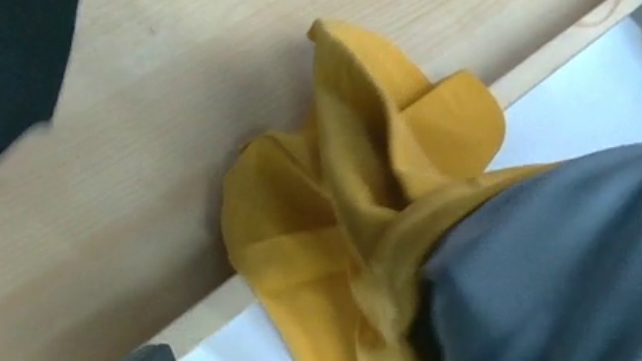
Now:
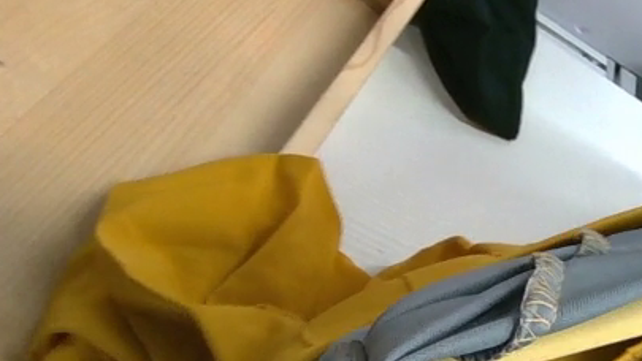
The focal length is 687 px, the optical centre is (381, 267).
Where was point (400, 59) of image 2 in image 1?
[634, 34]
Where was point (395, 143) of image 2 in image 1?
[604, 114]
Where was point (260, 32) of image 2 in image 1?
out of view
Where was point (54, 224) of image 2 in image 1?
[273, 100]
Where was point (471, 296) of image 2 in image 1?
moved
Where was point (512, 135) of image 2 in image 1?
out of view
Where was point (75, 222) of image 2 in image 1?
[290, 104]
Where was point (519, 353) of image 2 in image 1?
moved
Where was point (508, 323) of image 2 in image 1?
moved
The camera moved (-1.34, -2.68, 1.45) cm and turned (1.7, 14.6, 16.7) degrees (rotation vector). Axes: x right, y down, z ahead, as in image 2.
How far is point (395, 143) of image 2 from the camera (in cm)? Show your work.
In image 1: (604, 114)
Lens distortion: small
With the camera's turn undone = (604, 114) rotated by (-1.7, -14.6, -16.7) degrees = (376, 110)
Shift in y = 110 - 143 = -33 px
Pixels from centre = 110 - 267 = -157 px
Depth = (focal length × move down - pixels from centre × move ahead) / shift = (687 × (-2.68) - (-157) × 1.45) / (-33) = (-1841.16 - (-227.65)) / (-33) = -1613.51 / (-33) = 48.9 cm
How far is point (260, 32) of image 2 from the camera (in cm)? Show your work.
In image 1: out of view, so can't triangulate
Depth by eye ≈ 45.6 cm
